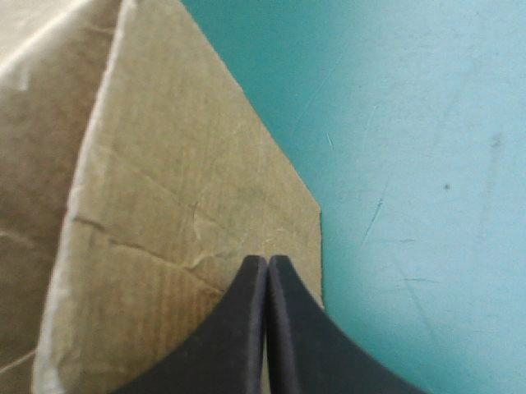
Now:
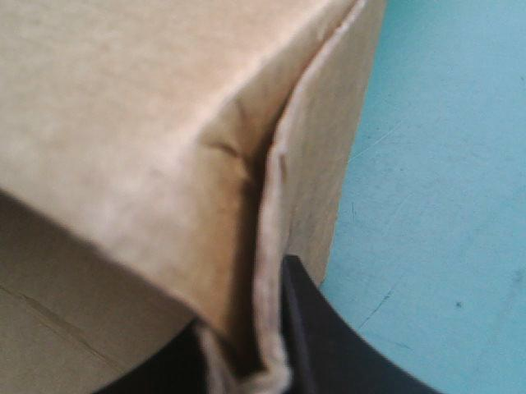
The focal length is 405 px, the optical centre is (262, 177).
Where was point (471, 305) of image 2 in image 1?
[459, 183]
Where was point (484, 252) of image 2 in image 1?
[457, 131]
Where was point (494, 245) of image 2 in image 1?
[465, 121]
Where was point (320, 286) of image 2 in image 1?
[318, 216]
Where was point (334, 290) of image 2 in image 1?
[332, 215]
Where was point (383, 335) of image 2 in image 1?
[386, 238]
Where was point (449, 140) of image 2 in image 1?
[397, 43]
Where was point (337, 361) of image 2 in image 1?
on the gripper
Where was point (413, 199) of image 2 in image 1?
[379, 109]
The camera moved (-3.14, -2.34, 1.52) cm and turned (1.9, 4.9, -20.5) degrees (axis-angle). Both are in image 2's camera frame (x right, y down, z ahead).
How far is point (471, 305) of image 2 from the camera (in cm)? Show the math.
In image 1: (459, 183)
Lens distortion: small
With the camera's turn undone = (459, 183) rotated by (-1.9, -4.9, 20.5) degrees = (403, 256)
Disparity in x = 403 − 471 = -68 px
Pixels from centre = 403 − 262 = 141 px
Depth = (focal length × move right − pixels from centre × move ahead) / disparity = (405 × (-3.14) − 141 × 1.52) / (-68) = (-1271.7 − 214.32) / (-68) = -1486.02 / (-68) = 21.9 cm
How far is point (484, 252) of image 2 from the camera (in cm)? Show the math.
In image 1: (457, 131)
Lens distortion: small
With the camera's turn undone = (457, 131) rotated by (-1.9, -4.9, 20.5) degrees = (418, 208)
Disparity in x = 418 − 484 = -66 px
Pixels from centre = 418 − 262 = 156 px
Depth = (focal length × move right − pixels from centre × move ahead) / disparity = (405 × (-3.14) − 156 × 1.52) / (-66) = (-1271.7 − 237.12) / (-66) = -1508.82 / (-66) = 22.9 cm
